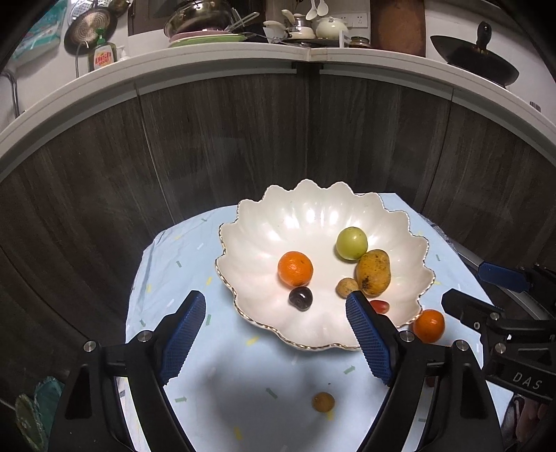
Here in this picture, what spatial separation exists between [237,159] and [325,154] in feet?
0.871

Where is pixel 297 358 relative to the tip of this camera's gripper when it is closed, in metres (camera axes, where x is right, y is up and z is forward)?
(0.026, -0.103, 0.081)

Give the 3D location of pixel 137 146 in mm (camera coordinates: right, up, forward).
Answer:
(-247, 161, 300)

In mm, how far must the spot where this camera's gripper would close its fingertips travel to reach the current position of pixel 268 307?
125

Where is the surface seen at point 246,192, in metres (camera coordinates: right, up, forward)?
(-0.076, 0.115, 0.545)

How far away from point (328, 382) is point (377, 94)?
1.781 ft

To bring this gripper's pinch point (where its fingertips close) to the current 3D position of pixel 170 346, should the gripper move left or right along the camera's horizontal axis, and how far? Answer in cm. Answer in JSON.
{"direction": "left", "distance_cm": 4.0}

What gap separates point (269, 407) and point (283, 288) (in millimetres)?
154

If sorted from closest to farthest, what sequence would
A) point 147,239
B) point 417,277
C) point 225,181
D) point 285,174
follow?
point 417,277
point 147,239
point 225,181
point 285,174

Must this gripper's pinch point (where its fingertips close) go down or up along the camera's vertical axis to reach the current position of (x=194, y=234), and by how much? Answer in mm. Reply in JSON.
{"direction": "up", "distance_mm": 38}

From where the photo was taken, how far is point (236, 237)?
28.9cm

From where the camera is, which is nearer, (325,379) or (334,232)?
(325,379)

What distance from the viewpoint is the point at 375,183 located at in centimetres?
50.4

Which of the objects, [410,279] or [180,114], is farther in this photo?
[180,114]

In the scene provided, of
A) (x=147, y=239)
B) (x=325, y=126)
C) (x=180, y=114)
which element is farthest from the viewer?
(x=325, y=126)

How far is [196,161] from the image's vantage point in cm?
40.6

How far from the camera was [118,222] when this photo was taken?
0.338 m

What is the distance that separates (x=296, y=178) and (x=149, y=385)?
0.665 m

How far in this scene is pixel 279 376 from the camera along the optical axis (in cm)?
19.7

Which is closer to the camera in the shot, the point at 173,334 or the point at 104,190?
the point at 173,334

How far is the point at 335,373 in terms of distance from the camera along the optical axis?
0.636 ft

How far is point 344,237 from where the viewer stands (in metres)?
0.287

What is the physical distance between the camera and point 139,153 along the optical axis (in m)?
0.310

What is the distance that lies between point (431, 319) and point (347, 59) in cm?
53.1

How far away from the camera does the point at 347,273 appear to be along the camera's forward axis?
29.0 cm

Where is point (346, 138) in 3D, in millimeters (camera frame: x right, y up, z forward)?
(187, 258, 500)

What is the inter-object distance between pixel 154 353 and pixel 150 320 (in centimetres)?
22.3
